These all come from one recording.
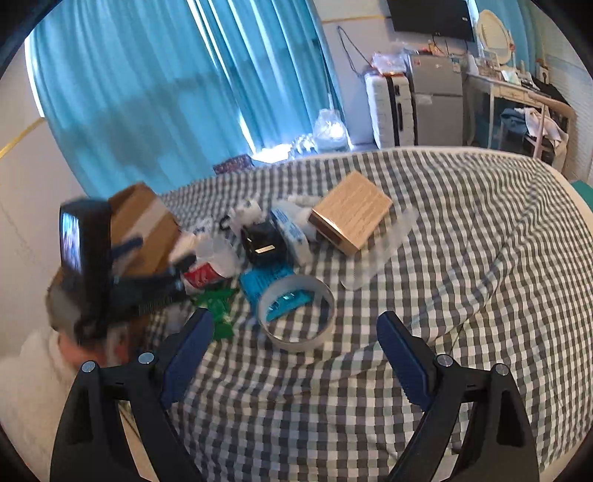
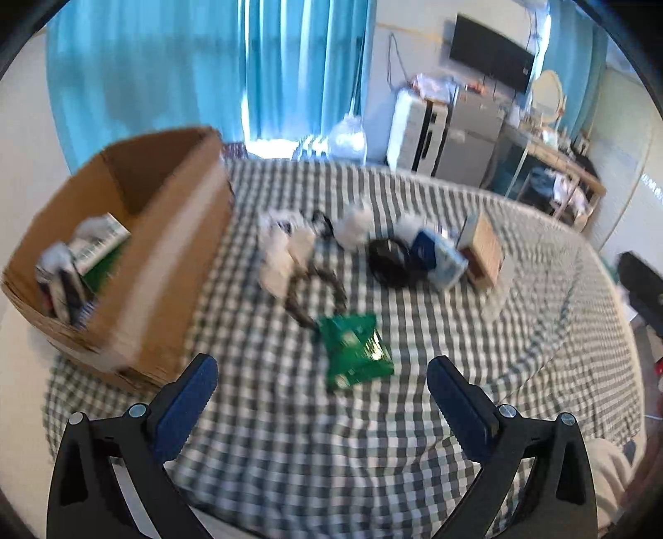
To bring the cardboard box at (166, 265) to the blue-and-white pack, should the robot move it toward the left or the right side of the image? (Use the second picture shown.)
right
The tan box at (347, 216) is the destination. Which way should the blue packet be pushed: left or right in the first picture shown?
right
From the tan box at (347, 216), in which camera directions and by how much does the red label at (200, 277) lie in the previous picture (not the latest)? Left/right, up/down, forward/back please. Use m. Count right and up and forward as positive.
[-0.187, -0.076, 0.016]
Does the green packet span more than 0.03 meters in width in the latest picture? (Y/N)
Y
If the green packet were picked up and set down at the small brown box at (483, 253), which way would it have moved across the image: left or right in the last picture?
right
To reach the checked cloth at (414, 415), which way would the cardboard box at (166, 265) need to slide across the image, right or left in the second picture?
right
